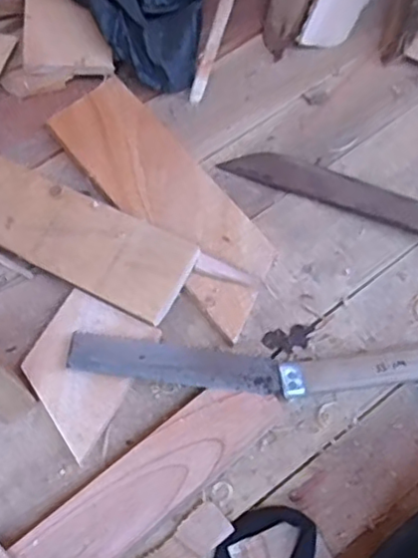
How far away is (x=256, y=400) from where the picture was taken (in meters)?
0.55

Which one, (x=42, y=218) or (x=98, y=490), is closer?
(x=98, y=490)

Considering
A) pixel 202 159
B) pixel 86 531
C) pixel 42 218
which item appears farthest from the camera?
pixel 202 159

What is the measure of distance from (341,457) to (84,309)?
10.56 inches

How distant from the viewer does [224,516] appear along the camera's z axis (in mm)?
525

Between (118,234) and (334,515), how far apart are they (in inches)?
12.47

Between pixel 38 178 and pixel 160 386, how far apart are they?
0.24 meters

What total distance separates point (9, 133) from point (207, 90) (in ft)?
0.72

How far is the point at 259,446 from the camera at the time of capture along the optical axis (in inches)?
22.00

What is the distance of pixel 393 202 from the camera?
67.4 cm

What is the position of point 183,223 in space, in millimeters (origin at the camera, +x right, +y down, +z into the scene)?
(-25, -53, 627)

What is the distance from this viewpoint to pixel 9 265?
61.1cm

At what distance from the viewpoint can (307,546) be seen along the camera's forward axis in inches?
20.10

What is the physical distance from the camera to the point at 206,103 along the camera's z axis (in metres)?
0.72

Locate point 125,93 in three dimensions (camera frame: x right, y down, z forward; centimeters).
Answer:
(-9.0, -19.9, 69.8)

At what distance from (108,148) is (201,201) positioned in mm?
113

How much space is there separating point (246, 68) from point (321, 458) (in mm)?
443

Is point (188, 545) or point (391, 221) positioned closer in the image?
point (188, 545)

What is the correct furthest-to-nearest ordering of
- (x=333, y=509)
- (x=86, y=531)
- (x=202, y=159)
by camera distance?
1. (x=202, y=159)
2. (x=333, y=509)
3. (x=86, y=531)

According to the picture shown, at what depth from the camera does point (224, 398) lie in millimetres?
546

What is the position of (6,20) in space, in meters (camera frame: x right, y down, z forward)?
(-0.230, -0.292, 0.729)

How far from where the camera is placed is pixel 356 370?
56.6 centimetres

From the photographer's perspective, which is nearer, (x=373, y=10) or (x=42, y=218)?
(x=42, y=218)
